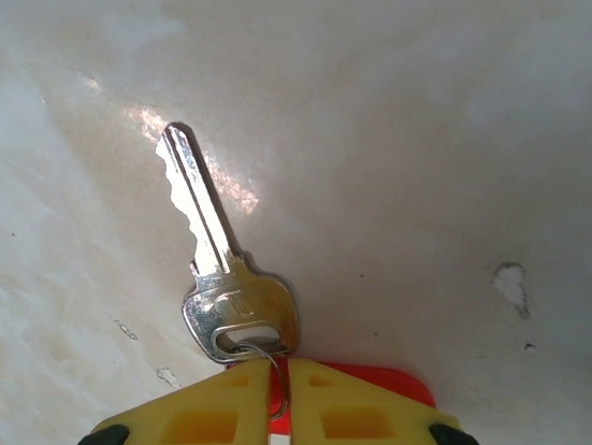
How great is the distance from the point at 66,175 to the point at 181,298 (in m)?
0.04

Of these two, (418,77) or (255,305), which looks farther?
(255,305)

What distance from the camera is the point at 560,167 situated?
2.72 inches

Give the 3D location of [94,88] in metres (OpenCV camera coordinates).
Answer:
(-0.039, -0.026, 0.079)

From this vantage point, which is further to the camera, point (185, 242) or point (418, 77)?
point (185, 242)

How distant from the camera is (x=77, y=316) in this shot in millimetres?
103

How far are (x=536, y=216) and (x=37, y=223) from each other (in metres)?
0.10

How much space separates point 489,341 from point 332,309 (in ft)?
0.10

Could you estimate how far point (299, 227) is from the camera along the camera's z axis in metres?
0.08

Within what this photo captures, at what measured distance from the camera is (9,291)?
105mm

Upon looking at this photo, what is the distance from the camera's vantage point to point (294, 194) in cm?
7.9

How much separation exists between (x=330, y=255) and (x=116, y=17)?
0.191ft

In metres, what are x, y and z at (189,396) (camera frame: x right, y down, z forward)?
(-0.018, 0.030, 0.073)

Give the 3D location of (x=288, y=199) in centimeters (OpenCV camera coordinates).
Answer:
(-0.1, -0.4, 8.0)

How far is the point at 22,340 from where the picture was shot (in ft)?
0.36

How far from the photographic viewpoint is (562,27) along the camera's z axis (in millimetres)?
62

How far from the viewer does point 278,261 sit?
0.282 feet

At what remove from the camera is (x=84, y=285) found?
0.10 m

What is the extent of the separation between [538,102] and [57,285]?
107 millimetres

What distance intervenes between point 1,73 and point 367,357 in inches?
3.75
